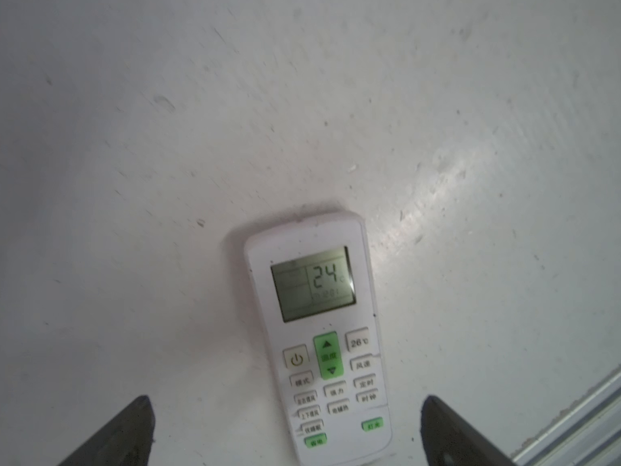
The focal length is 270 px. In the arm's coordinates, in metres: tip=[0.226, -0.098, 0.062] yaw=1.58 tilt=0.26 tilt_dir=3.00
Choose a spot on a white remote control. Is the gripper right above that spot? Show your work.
White remote control: at (307, 258)
Spot straight below the gripper: (277, 355)
Error right in the image: about 0.014 m
Error up in the image: about 0.044 m
Image right, in the arm's axes = (cos(yaw), sin(yaw)) = (cos(1.58), sin(1.58)) = (-0.009, 1.000)
Image up, in the arm's axes = (-sin(yaw), cos(yaw)) = (-1.000, -0.009)
Move = error right * image right + error up * image up = 0.014 * (-0.009, 1.000) + 0.044 * (-1.000, -0.009) = (-0.044, 0.014) m
New position = tip + move = (0.226, -0.098) + (-0.044, 0.014) = (0.182, -0.084) m
Length of the move = sqrt((-0.044)^2 + 0.014^2) = 0.046 m
Lined up (within 0.02 m)? 0.046 >= 0.02, so no
